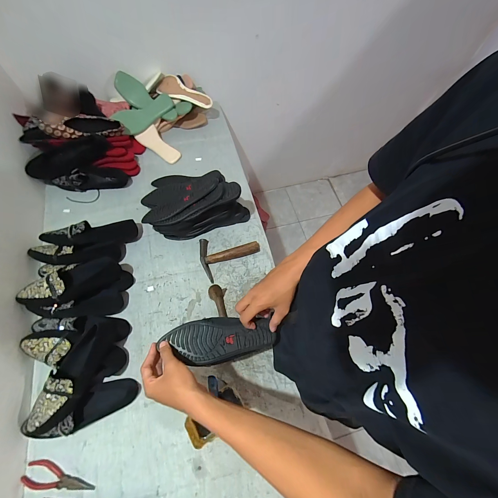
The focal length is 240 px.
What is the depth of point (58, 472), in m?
0.516
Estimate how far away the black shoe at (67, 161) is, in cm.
80.3
